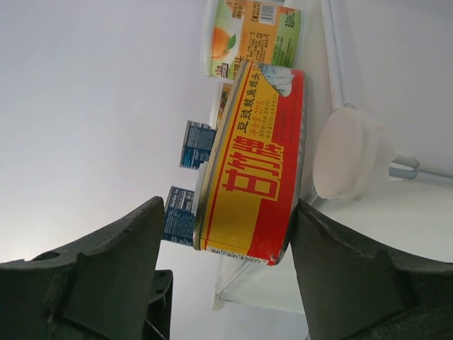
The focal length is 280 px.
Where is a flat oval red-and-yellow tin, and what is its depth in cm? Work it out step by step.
Location: (251, 166)
Edge pixels: (211, 151), (301, 169)
Size in pixels = sqrt((301 - 211)^2 + (169 - 151)^2) = 92 px
True size: about 4.4 cm
Depth = focal length * true size / size in pixels = 280 * 4.4 / 92 = 13.4 cm
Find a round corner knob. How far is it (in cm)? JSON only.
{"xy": [347, 163], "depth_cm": 9.7}
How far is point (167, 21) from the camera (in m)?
0.535
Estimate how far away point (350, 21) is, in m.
0.156
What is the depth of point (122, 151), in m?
0.608
